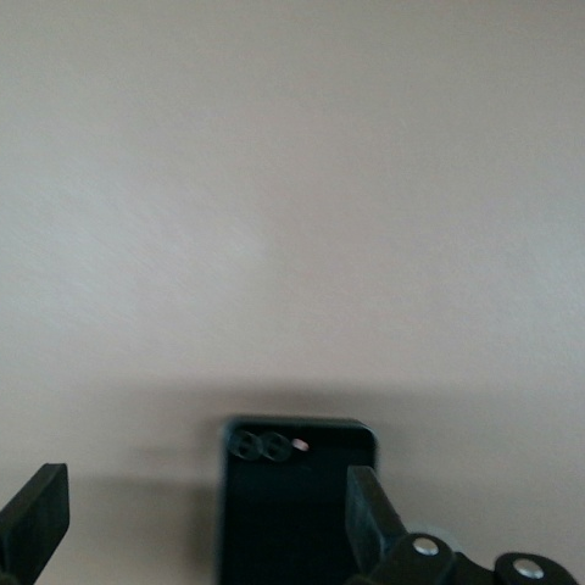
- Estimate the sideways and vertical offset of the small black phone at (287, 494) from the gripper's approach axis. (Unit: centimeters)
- Right by 3.1 cm, down by 2.4 cm
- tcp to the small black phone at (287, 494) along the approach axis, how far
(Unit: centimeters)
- About 3.4 cm
